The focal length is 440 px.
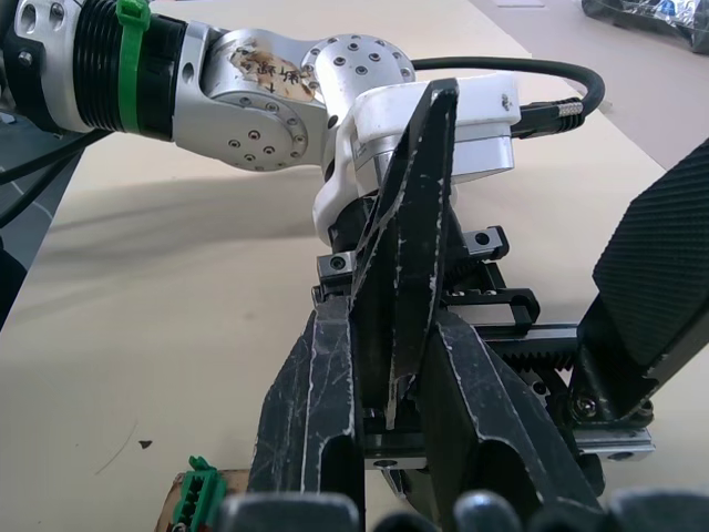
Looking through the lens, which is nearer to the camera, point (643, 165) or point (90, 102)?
point (90, 102)

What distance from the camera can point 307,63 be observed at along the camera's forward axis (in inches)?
8.02

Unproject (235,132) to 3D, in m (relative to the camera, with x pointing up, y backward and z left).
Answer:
(0.063, -0.208, 0.057)

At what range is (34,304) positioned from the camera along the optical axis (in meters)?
0.213

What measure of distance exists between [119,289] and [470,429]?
0.209m

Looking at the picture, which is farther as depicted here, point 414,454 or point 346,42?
point 346,42

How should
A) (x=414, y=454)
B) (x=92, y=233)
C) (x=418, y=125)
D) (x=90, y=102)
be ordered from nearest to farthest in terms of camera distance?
(x=418, y=125) < (x=414, y=454) < (x=90, y=102) < (x=92, y=233)

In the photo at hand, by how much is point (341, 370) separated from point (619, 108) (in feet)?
1.261

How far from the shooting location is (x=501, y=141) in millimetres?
119

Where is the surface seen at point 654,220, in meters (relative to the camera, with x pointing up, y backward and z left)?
(0.009, -0.090, -0.062)

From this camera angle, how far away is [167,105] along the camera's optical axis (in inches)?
7.64

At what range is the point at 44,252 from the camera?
0.238 m

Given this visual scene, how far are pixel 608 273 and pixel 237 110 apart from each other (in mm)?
165

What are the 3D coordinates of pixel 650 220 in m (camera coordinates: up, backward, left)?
(0.009, -0.091, -0.062)

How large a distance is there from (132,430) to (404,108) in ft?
0.515

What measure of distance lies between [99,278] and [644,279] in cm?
23.6

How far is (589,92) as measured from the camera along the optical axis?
0.467ft

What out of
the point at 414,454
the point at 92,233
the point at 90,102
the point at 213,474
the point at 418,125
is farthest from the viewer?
the point at 92,233

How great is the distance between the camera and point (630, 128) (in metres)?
0.330

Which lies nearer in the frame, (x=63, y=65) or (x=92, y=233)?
(x=63, y=65)

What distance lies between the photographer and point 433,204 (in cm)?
7.1

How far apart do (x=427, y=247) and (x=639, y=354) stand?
0.189 ft

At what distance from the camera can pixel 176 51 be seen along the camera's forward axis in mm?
188
